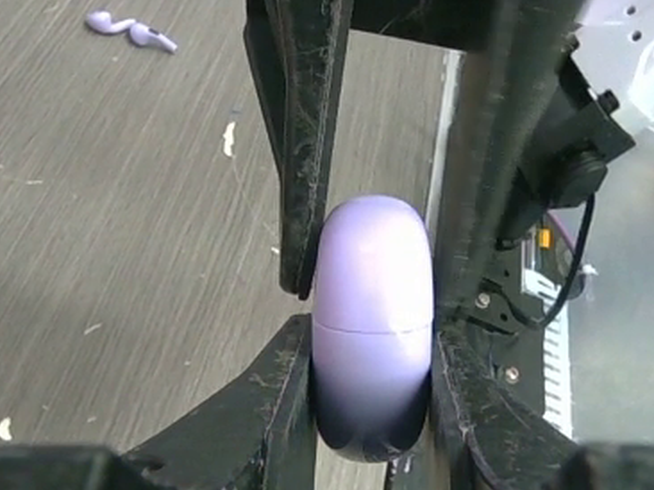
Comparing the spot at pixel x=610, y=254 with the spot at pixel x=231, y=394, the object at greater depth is the spot at pixel x=610, y=254.
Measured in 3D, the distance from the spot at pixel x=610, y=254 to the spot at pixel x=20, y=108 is 18 in.
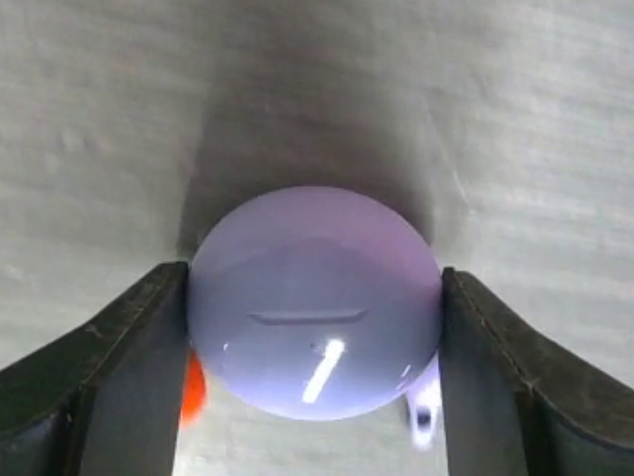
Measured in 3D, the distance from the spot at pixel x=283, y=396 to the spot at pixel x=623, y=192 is 3 in.
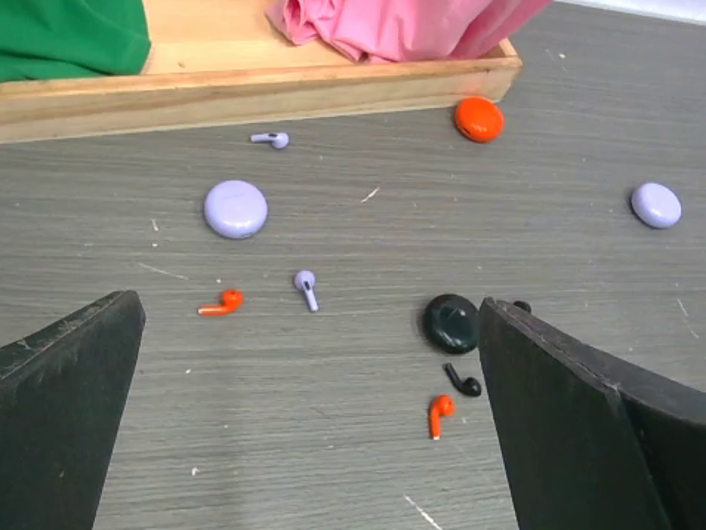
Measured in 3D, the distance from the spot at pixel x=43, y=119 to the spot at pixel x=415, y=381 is 14 in.
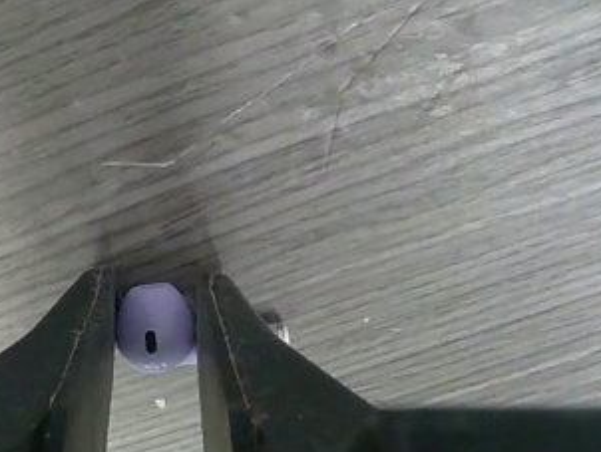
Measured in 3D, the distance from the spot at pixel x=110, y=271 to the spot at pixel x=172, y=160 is 1 in.
